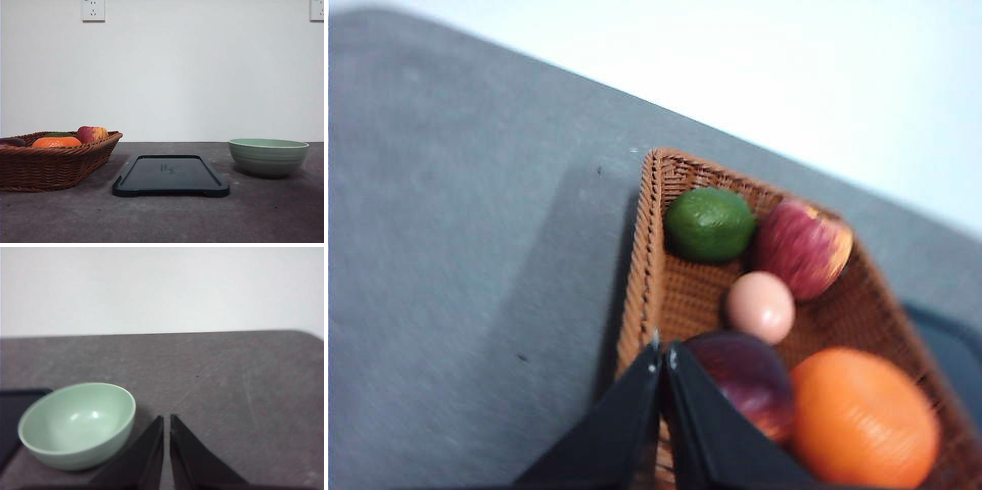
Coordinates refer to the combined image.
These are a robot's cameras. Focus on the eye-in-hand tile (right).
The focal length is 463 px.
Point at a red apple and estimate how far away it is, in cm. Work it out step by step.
Pixel: (804, 249)
Opposite edges: (763, 219), (838, 276)
Span in the image = √((838 - 763)² + (276 - 219)²) = 94 px
True span ≈ 7.1 cm
Distance from the camera = focal length × true span / span in the image = 463 × 7.1 / 94 = 35.0 cm
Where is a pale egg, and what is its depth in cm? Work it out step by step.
Pixel: (761, 308)
Opposite edges: (729, 292), (794, 318)
Span in the image = √((794 - 729)² + (318 - 292)²) = 70 px
True span ≈ 4.5 cm
Distance from the camera = focal length × true span / span in the image = 463 × 4.5 / 70 = 29.8 cm
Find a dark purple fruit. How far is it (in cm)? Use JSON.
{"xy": [747, 380], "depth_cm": 20.0}
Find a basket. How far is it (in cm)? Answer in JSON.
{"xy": [681, 296], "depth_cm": 32.8}
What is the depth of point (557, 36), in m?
0.660
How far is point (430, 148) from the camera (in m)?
0.375
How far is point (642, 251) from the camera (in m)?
0.258
